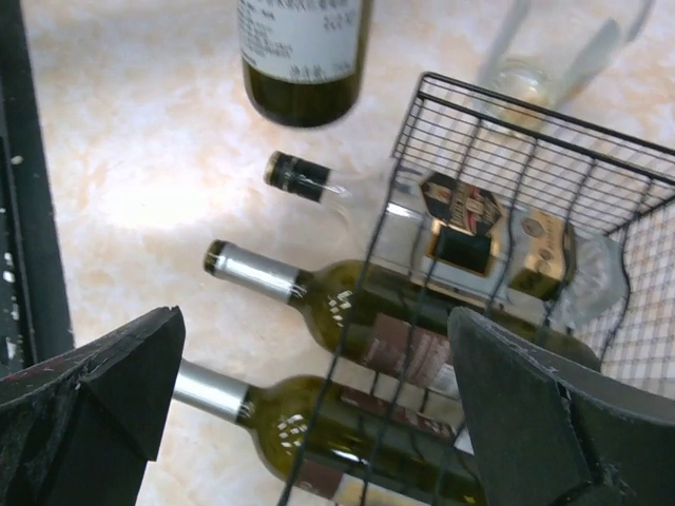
### At a constant speed, which of the wine bottle at (303, 36) or the labelled bottle at (315, 292) would the camera reach later if heading straight for it?
the labelled bottle

### Moving your eyes downward from the top of the picture, which do you hit first: the wine bottle at (303, 36) or the labelled bottle at (315, 292)?
the wine bottle

### Would a stick that only spans the distance from the camera to the labelled bottle at (315, 292) be long enough to touch the wine bottle at (303, 36) from the camera?
yes

